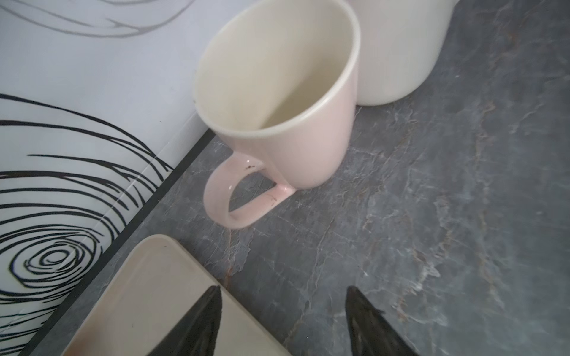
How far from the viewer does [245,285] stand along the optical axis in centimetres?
16.1

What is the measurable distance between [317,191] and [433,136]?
9.9 centimetres

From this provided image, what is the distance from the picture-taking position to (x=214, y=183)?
0.304 ft

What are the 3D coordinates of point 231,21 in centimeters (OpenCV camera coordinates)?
(-2.8, -8.2, 10.9)

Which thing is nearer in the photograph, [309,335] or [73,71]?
[309,335]

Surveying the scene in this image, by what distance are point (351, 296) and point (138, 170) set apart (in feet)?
0.838

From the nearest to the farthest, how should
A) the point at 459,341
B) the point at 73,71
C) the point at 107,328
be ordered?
the point at 459,341 < the point at 73,71 < the point at 107,328

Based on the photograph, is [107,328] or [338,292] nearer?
[338,292]

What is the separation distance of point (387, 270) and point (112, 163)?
276 millimetres

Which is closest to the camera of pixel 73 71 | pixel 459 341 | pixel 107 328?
pixel 459 341

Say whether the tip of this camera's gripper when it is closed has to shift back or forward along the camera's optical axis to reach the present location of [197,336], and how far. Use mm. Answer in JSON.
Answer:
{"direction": "back", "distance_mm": 24}

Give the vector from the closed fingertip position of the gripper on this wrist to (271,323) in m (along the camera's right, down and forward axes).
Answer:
(-0.008, 0.047, 0.052)

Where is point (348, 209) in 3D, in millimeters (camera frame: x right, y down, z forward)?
(52, 21, 157)

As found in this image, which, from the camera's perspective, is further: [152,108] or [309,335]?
[152,108]

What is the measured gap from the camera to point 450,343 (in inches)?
4.55

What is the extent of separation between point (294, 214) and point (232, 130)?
10.3 cm

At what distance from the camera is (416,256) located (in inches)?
5.29

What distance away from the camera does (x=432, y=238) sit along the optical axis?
13.5cm

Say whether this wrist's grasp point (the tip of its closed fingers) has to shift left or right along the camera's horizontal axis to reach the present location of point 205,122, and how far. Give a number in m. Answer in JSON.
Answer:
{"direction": "left", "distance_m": 0.034}

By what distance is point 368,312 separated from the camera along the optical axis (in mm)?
73

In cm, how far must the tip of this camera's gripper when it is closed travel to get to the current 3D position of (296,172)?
5.9

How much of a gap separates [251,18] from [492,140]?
0.181 metres

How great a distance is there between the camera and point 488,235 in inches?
4.99

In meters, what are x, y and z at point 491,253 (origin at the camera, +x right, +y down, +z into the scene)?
(0.130, 0.042, 0.123)

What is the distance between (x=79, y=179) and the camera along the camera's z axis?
0.656 ft

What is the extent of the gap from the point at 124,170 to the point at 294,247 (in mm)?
208

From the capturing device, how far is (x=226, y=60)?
0.110 meters
